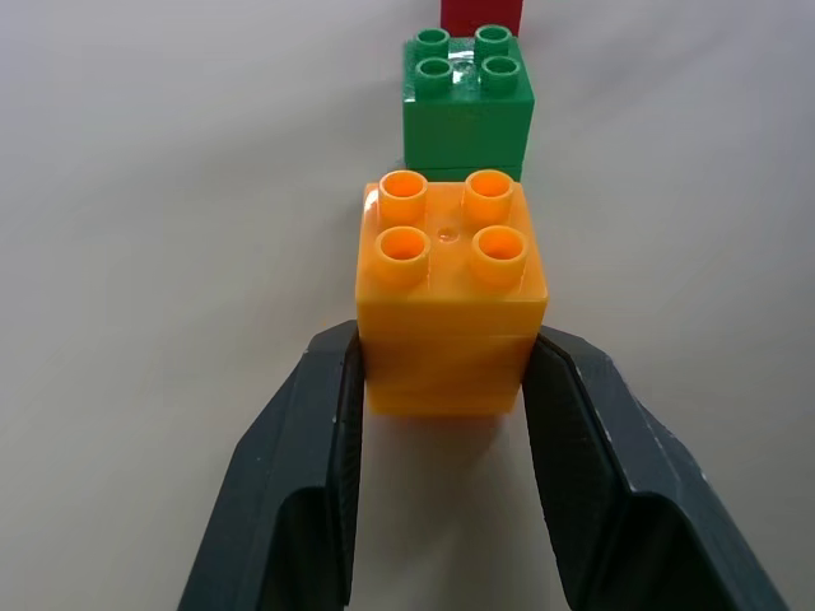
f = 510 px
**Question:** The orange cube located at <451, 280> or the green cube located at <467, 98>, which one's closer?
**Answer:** The orange cube

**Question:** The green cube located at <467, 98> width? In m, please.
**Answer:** Approx. 0.032 m

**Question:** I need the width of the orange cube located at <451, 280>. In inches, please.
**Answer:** Approx. 1.2 in

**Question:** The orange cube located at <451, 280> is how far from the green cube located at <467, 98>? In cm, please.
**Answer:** Approx. 6.2 cm

